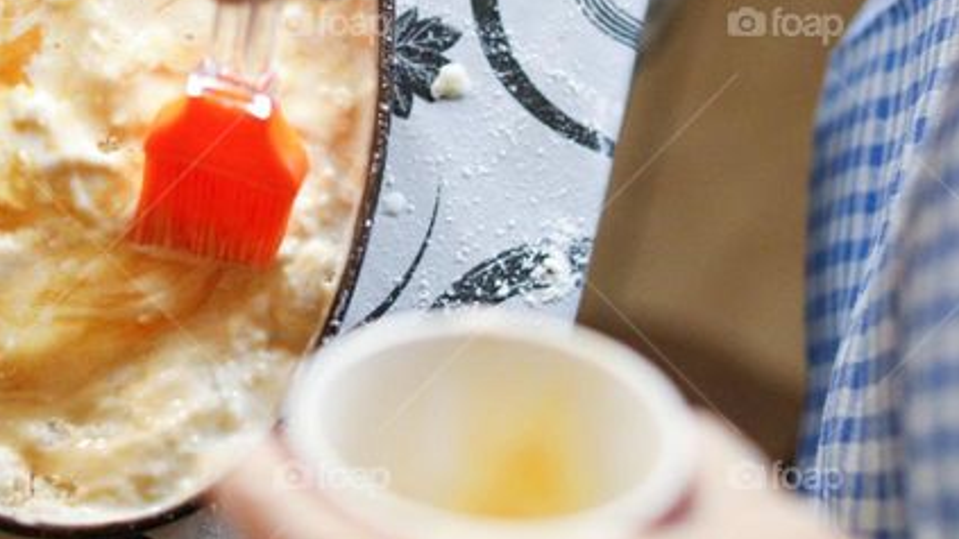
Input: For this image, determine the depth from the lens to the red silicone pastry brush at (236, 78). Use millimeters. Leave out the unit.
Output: 572
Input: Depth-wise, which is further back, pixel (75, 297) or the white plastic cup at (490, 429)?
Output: pixel (75, 297)
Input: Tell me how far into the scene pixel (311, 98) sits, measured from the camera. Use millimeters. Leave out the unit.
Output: 596
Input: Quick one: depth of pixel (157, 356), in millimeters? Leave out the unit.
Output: 584
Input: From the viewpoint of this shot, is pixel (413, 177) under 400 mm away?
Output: no
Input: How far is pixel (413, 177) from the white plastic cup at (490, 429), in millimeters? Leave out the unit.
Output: 179
